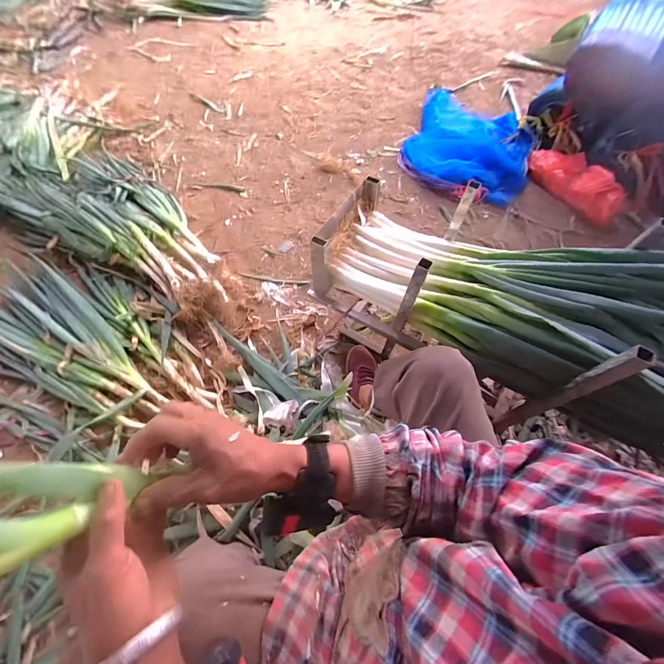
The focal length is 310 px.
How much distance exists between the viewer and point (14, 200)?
1057 mm

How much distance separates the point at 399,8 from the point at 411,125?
105.8cm

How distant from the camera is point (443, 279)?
2.335 ft

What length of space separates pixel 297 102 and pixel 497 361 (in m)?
1.514

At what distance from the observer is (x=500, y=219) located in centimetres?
105.0

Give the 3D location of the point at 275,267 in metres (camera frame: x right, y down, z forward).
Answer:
(-0.194, -0.219, 1.064)

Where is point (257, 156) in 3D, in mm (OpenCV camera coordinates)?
(-313, -741, 1316)

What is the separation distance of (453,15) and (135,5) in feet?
6.072

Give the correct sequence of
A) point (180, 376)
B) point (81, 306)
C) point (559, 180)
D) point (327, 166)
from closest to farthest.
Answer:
point (180, 376) → point (81, 306) → point (559, 180) → point (327, 166)

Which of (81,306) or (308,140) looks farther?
(308,140)

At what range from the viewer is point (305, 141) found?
135.5 centimetres

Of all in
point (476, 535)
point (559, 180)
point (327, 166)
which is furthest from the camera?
point (327, 166)

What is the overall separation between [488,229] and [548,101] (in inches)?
20.18

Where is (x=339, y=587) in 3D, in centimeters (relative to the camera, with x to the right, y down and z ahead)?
(1.0, 32.8, 39.9)

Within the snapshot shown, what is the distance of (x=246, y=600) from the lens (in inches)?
14.65

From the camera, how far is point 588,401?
0.574 metres

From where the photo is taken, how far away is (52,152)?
118.2 centimetres

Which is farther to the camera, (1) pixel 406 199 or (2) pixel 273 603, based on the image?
(1) pixel 406 199

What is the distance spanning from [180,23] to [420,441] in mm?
2611

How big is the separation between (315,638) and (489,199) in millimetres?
1243

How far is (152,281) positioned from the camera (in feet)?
3.164

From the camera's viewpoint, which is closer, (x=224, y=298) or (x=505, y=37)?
(x=224, y=298)

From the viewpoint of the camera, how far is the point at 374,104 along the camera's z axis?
1435 millimetres
